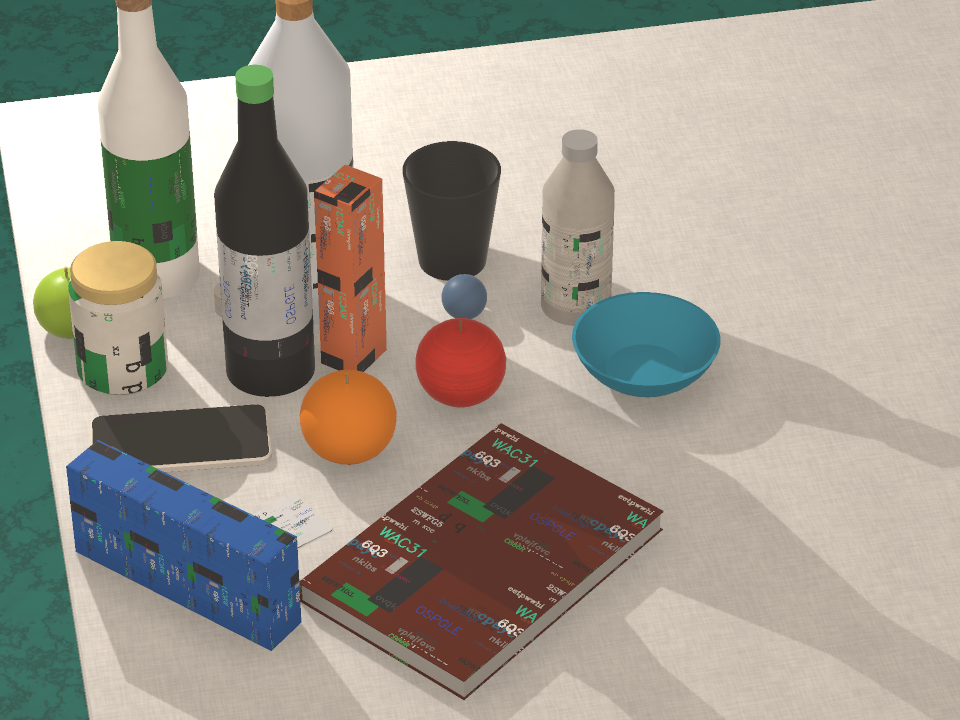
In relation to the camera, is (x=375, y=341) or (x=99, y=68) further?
(x=99, y=68)

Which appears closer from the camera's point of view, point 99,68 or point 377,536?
point 377,536

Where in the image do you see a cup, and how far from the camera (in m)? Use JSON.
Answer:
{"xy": [451, 206], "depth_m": 2.706}

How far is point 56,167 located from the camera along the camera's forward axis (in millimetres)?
2905

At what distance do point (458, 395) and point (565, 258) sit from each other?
0.543ft

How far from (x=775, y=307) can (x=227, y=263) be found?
0.49m

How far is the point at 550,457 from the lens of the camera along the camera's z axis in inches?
100.77

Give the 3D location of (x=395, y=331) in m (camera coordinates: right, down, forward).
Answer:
(-0.073, -0.025, 2.718)

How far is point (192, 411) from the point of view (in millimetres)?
2624

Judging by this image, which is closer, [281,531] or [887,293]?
[281,531]

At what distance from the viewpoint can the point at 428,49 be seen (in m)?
4.29

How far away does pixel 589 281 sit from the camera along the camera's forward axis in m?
2.69

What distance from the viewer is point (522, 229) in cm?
283.1

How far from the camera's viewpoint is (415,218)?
274.0cm

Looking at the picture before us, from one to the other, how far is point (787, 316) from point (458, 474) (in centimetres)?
36.7

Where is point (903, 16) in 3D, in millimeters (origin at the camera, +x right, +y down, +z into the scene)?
(417, -339, 3099)

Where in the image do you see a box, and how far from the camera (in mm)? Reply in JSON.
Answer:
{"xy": [185, 544], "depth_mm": 2406}

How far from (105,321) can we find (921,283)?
72.0cm

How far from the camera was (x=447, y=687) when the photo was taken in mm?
2385
